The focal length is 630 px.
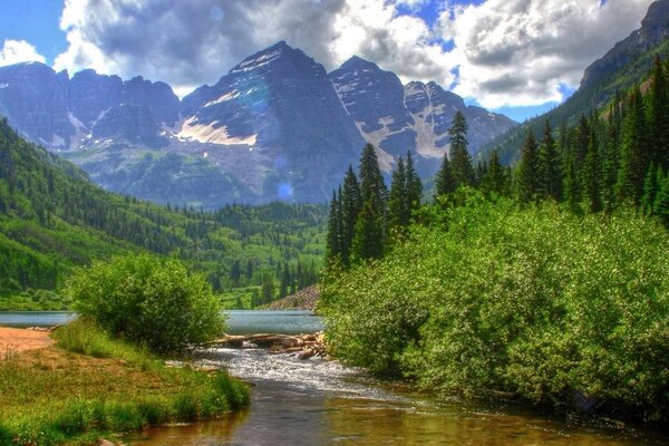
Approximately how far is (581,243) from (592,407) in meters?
7.55

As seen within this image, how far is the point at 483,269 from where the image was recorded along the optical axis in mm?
31531

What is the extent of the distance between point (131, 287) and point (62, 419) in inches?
947

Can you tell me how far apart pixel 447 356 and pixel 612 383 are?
28.0 feet

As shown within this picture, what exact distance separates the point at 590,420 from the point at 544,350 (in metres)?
3.53

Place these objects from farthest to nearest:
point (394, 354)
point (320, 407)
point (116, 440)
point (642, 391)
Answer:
point (394, 354)
point (320, 407)
point (642, 391)
point (116, 440)

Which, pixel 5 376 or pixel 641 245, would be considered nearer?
pixel 5 376

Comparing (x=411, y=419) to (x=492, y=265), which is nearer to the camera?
(x=411, y=419)

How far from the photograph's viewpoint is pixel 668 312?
75.2 feet

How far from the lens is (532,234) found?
31812 mm

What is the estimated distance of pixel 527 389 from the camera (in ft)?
89.9

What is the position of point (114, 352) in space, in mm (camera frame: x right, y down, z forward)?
(-11459, 6759, 32719)

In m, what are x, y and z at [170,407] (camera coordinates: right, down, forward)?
(-6.17, 6.92, 23.58)

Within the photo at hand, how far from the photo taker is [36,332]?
143 ft

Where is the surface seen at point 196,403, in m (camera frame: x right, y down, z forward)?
(-5.41, 7.08, 24.72)

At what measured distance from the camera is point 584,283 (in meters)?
25.3

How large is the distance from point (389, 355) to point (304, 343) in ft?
67.8

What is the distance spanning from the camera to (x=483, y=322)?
98.1 ft

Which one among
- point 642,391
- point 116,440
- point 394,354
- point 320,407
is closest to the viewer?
point 116,440

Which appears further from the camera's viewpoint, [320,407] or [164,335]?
[164,335]

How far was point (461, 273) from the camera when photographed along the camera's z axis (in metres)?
33.7

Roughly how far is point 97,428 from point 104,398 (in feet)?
6.47

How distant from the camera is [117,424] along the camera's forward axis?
2108 centimetres
